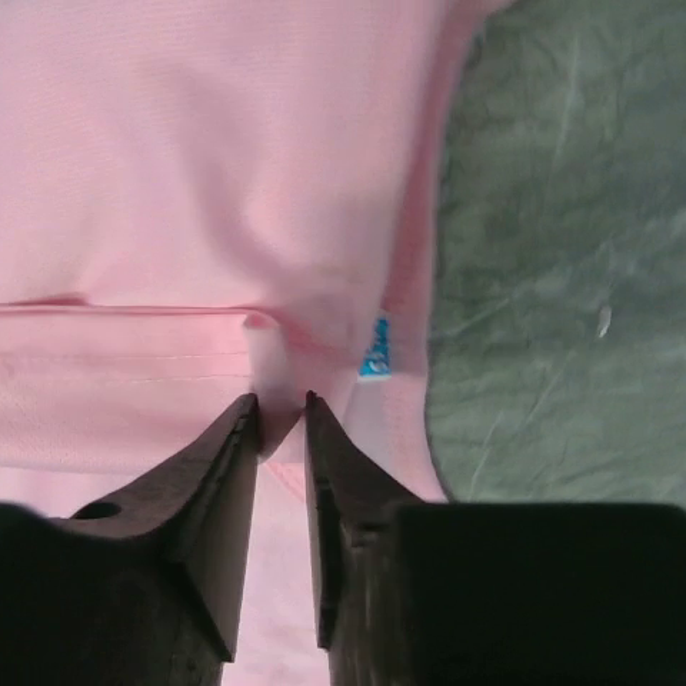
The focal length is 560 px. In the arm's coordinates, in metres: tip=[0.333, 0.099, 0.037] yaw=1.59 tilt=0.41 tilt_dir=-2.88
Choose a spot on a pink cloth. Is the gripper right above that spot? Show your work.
Pink cloth: pixel (119, 215)
Going straight down, the gripper lands at: (282, 399)
Offset right in the picture ≈ -0.041 m
Offset up in the picture ≈ 0.048 m
Picture right, in the arm's axes = (cos(yaw), sin(yaw)) = (cos(1.59), sin(1.59)) = (-0.019, 1.000)
Picture up, in the arm's axes = (-sin(yaw), cos(yaw)) = (-1.000, -0.019)
Move = offset right × picture right + offset up × picture up = -0.041 × (-0.019, 1.000) + 0.048 × (-1.000, -0.019) = (-0.047, -0.042) m
New position = tip + move = (0.333, 0.099) + (-0.047, -0.042) = (0.286, 0.057) m
Length of the move = √((-0.047)² + (-0.042)²) = 0.063 m
Lined up (within 0.02 m)? 0.063 ≥ 0.02, so no
